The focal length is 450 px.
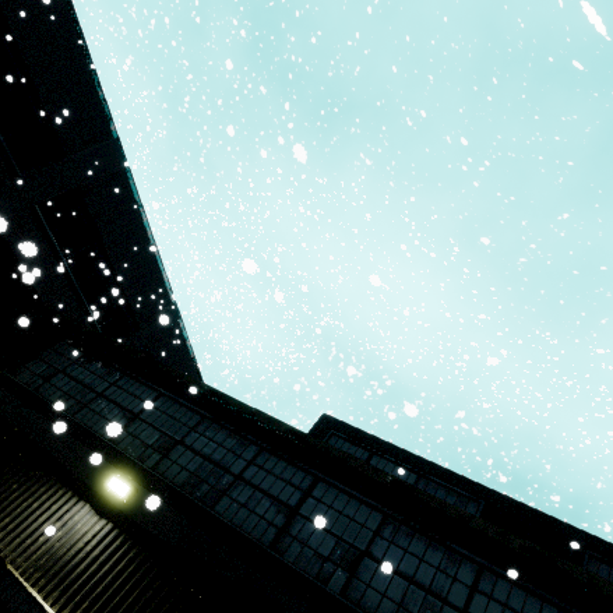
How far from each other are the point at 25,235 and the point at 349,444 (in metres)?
13.7

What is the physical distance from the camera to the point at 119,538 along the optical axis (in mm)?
6523

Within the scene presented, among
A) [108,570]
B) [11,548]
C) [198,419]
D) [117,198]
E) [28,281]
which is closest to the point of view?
[28,281]

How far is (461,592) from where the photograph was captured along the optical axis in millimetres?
5667

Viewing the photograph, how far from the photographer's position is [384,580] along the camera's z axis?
5868mm

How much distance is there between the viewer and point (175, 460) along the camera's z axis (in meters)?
7.78

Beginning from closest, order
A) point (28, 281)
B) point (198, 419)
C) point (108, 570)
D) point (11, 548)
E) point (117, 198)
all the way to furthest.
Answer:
point (28, 281), point (108, 570), point (11, 548), point (198, 419), point (117, 198)

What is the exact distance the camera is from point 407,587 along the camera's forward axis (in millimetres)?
5774

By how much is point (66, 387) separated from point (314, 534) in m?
6.42

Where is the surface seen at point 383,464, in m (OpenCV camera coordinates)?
(1.88, 3.91, 10.71)

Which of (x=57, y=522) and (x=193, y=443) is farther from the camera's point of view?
(x=193, y=443)

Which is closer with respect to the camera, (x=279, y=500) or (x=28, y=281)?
(x=28, y=281)

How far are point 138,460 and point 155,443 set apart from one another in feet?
1.38

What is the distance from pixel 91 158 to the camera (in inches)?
687

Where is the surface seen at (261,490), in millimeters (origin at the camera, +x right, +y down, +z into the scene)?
(-750, 3070, 7140)

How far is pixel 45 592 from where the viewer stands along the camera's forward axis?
5.95 metres

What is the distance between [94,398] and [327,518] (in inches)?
221

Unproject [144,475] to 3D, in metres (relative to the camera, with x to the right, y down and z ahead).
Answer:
(-2.80, 2.92, 7.40)

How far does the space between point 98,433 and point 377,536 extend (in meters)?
5.60

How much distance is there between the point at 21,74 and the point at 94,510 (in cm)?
1465

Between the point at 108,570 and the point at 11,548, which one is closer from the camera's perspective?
the point at 108,570

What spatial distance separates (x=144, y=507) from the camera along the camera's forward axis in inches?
272

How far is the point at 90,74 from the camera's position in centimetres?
1692
